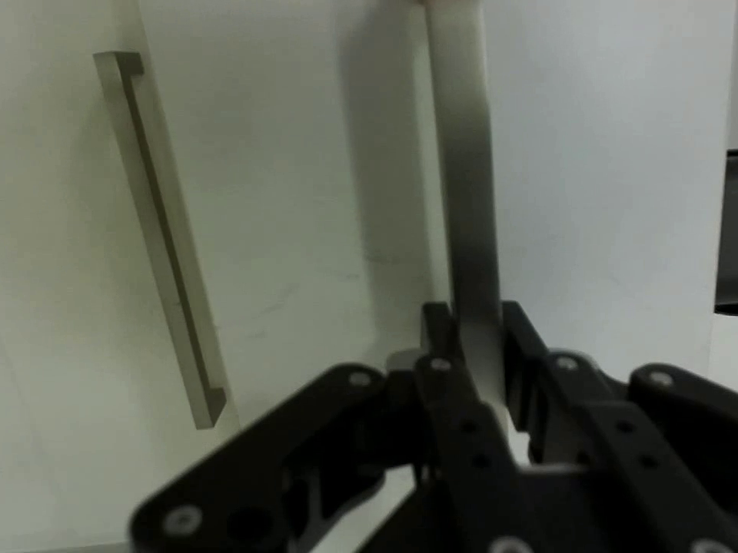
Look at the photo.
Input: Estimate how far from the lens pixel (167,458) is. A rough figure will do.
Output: roughly 44 cm
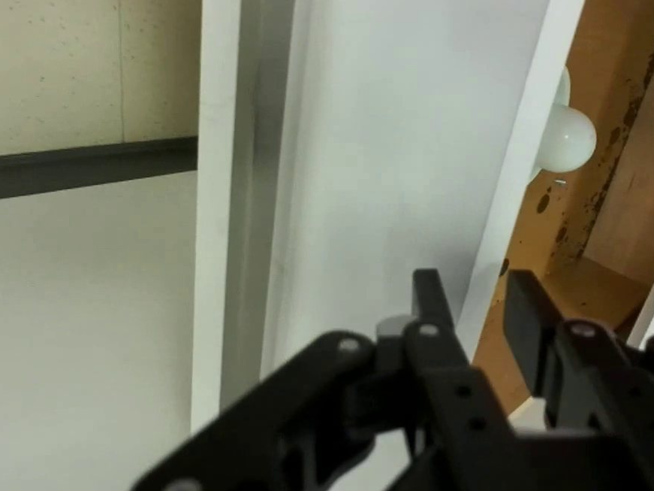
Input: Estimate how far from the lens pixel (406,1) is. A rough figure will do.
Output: roughly 16 cm
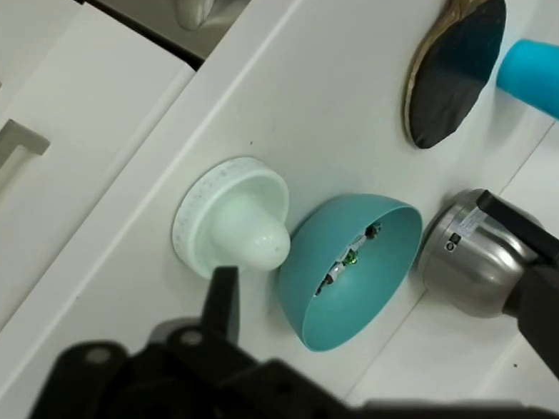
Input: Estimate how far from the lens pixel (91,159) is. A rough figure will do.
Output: roughly 40 cm
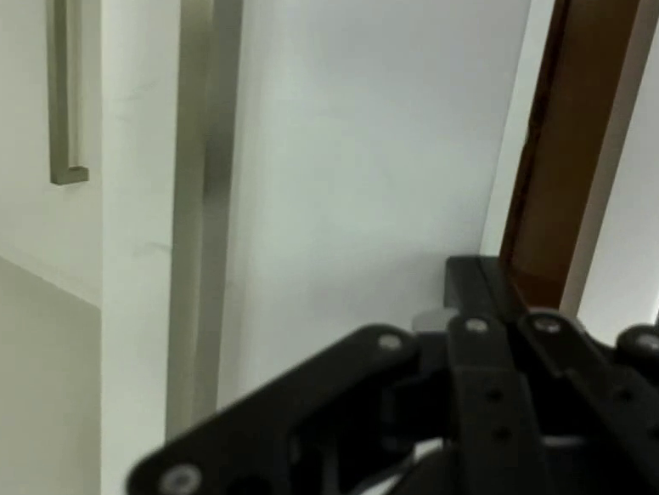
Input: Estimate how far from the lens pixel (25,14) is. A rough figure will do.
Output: roughly 63 cm
